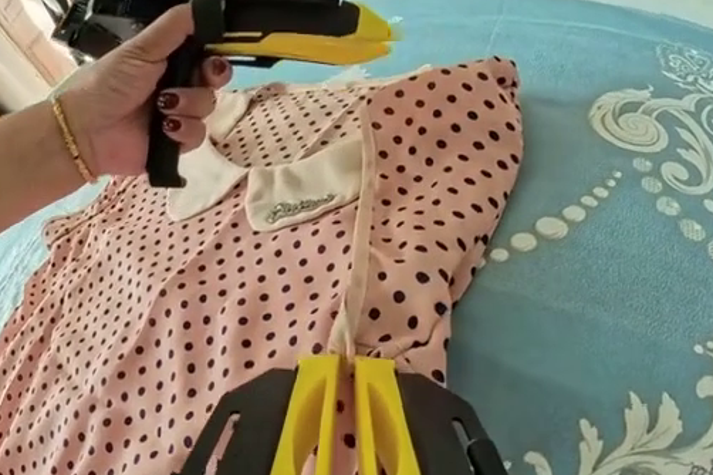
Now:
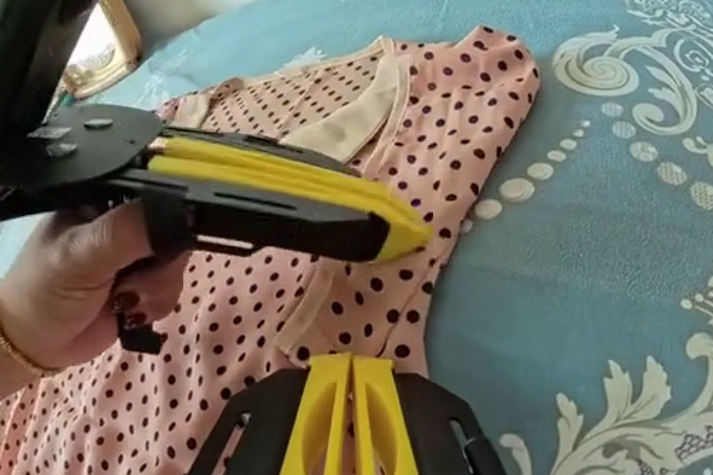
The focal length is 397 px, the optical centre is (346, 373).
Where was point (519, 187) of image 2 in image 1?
[553, 225]
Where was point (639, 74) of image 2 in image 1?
[669, 134]
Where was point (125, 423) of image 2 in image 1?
[136, 407]
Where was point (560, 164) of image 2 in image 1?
[592, 209]
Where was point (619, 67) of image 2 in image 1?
[651, 125]
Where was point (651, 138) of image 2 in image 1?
[675, 195]
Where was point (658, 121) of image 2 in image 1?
[683, 180]
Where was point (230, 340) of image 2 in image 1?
[260, 336]
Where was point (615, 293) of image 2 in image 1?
[636, 333]
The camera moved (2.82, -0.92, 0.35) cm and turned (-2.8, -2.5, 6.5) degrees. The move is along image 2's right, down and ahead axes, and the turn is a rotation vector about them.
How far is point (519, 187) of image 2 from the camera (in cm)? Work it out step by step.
Match in image 1: (553, 225)
Lens distortion: too large to triangulate
Depth ≈ 21.9 cm
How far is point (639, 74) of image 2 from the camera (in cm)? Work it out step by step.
Match in image 1: (669, 134)
Lens distortion: too large to triangulate
Depth ≈ 20.7 cm
